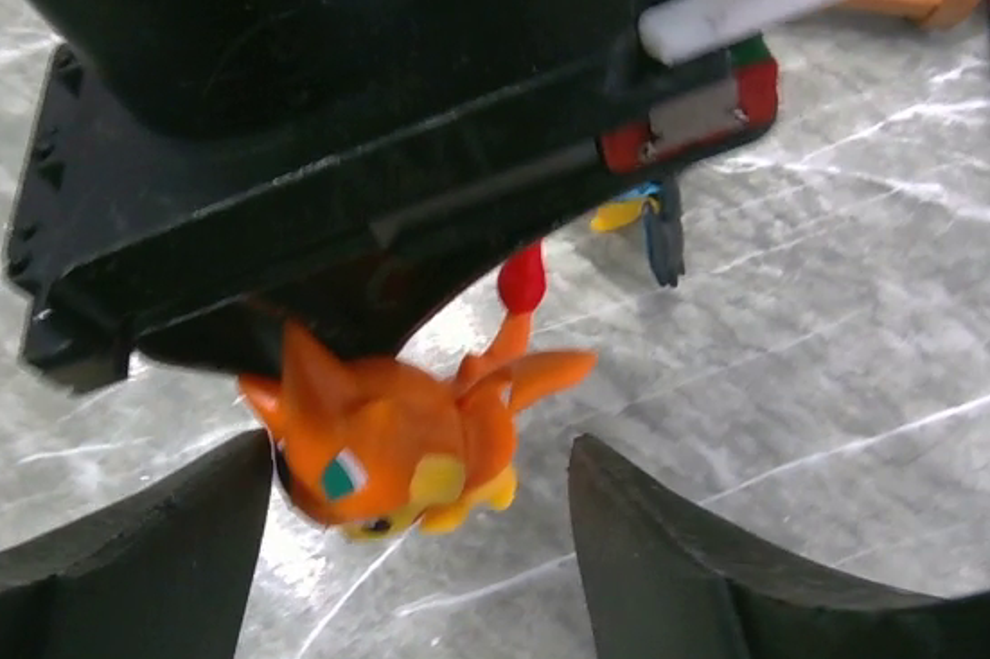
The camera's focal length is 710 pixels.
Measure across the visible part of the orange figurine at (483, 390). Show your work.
Real size: about 6.9 cm
Edge pixels: (283, 454), (595, 356)
Size in the image = sqrt((595 - 283)^2 + (454 - 356)^2) = 327 px
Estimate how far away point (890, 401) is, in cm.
24.1
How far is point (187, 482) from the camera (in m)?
0.11
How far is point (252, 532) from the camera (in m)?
0.14
